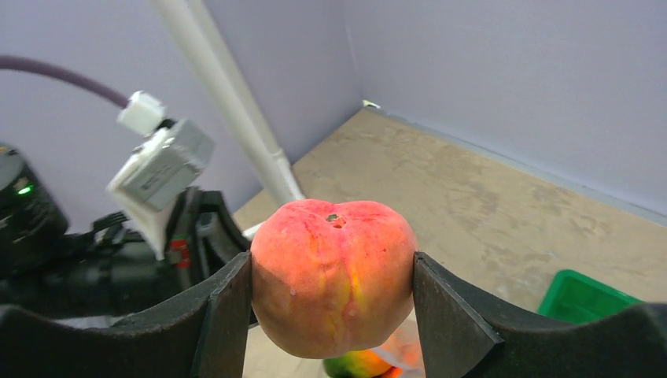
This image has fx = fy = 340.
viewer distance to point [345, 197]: 29 inches
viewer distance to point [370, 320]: 5 inches
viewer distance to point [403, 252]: 5 inches
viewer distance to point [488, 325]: 3 inches
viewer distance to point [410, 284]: 5 inches
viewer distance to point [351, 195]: 29 inches
